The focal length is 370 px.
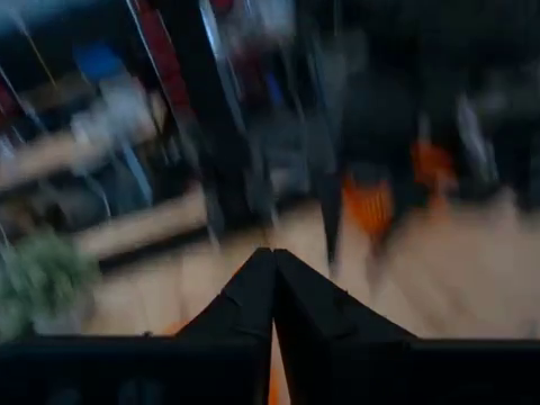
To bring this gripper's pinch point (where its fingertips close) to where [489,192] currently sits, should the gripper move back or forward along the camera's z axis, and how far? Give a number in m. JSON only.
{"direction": "forward", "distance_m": 0.163}

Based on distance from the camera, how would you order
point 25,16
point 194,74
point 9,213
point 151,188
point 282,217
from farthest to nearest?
point 25,16 → point 9,213 → point 151,188 → point 282,217 → point 194,74

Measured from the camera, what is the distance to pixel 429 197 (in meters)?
0.275

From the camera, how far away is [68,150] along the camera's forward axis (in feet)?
6.966

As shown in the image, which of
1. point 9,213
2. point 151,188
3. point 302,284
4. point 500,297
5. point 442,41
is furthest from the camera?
point 9,213

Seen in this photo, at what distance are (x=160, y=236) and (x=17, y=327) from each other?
27.8 cm

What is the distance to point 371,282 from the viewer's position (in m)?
0.459

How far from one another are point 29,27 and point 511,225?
4.452 m

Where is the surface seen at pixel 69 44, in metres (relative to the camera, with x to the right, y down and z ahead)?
(-2.047, -1.612, 3.559)

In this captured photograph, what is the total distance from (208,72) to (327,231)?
0.309 metres

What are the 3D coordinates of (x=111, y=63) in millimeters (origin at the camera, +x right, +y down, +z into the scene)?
(-1513, -1328, 3374)

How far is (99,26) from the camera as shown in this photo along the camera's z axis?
3536 mm

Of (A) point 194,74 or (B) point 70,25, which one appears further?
(B) point 70,25

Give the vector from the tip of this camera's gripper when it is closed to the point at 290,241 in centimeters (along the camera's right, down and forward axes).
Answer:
(2.9, 4.1, 47.0)

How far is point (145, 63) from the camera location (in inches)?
134.02

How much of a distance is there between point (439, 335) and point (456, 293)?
0.064 meters

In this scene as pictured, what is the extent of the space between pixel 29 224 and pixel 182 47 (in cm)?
312.1

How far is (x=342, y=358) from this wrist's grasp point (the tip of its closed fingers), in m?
0.056

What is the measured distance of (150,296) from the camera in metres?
0.551

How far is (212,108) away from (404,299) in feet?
1.151

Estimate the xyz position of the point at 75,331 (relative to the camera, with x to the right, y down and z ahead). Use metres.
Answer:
(-0.292, 0.194, 0.524)

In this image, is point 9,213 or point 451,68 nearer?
point 451,68

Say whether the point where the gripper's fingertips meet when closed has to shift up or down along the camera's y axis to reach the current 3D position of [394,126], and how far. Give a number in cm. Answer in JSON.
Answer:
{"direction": "up", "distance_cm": 7.2}

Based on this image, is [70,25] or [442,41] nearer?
[442,41]

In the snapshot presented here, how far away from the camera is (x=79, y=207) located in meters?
3.058

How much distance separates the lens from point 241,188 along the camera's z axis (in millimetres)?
603

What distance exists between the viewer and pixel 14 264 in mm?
463
